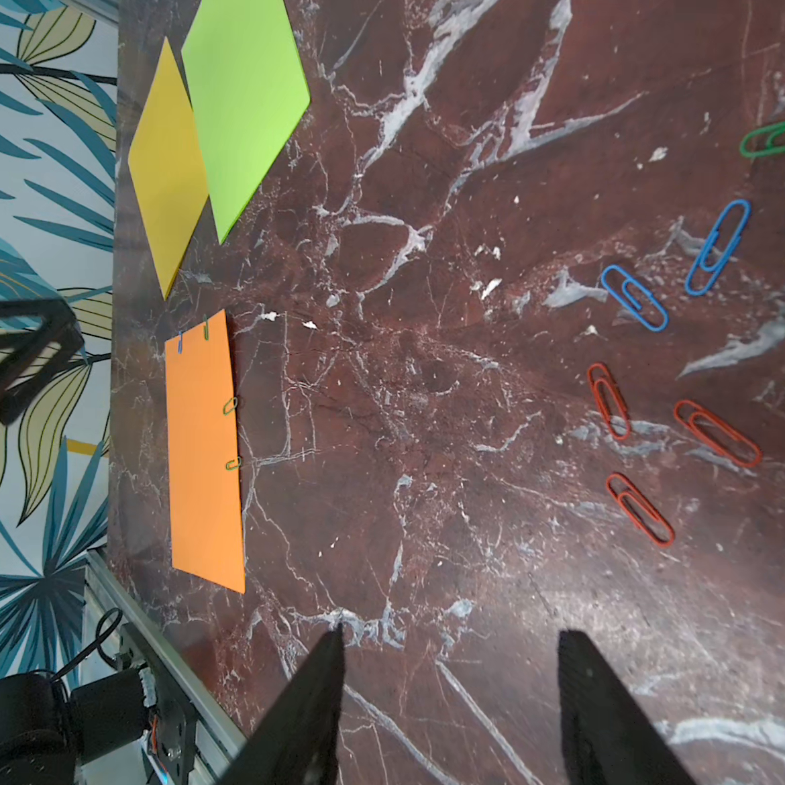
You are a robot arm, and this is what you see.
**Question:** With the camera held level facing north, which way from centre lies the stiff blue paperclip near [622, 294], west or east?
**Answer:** East.

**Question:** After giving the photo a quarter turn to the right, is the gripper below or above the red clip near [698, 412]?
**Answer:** Above.

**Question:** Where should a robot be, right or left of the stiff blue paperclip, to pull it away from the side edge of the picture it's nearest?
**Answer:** Left.

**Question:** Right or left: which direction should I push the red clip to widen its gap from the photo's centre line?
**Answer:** Right.

